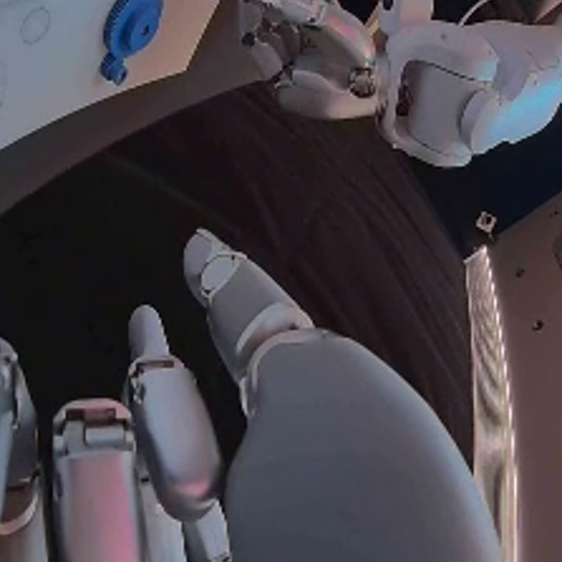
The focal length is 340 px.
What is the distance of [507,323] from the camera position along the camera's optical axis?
1.95m

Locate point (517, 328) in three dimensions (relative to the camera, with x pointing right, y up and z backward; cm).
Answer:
(146.7, -16.1, -184.4)

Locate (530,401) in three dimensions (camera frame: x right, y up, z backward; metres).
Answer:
(1.262, -0.406, -1.417)

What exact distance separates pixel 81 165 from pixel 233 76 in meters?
0.34

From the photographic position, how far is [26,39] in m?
0.18

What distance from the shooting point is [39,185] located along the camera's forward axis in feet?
1.03

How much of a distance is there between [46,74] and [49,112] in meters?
0.04

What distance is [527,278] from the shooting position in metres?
2.10

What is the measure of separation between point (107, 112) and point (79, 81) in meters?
0.10

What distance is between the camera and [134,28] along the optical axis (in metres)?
0.25

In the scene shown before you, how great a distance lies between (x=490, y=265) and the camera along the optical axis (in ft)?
8.43

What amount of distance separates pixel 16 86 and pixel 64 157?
0.15m

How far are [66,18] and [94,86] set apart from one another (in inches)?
3.54

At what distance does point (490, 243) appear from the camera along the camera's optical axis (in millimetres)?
2728

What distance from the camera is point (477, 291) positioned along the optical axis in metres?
2.38

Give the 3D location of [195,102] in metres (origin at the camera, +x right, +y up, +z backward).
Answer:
(-0.140, 0.254, -0.565)

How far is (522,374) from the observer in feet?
5.18
